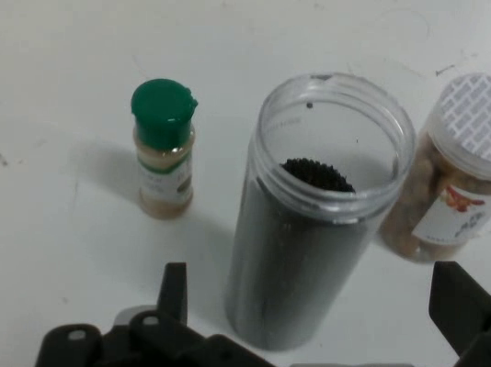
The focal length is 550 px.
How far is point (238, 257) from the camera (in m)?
0.286
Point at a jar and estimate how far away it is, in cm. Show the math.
Pixel: (163, 105)
Endpoints: (136, 148), (191, 148)
Size in the image = 191 - 136 = 55 px
True size: about 3.3 cm
Depth = focal length * true size / size in the image = 550 * 3.3 / 55 = 33.0 cm
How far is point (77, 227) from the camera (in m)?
0.386
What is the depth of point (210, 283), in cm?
37.0
